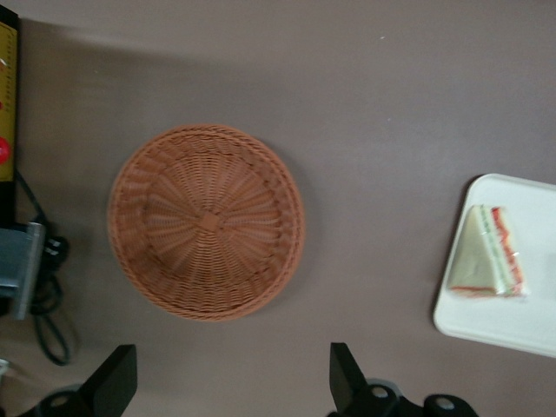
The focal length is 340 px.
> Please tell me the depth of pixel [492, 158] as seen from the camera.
51.8 cm
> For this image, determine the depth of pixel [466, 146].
51.8 cm
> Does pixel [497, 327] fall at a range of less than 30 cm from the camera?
nope
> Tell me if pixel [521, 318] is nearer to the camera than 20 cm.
nope
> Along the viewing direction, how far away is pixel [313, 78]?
51.7 cm
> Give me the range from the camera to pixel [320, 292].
55.5 cm
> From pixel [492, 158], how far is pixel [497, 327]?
27.4 cm
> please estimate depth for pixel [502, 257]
51.1 cm
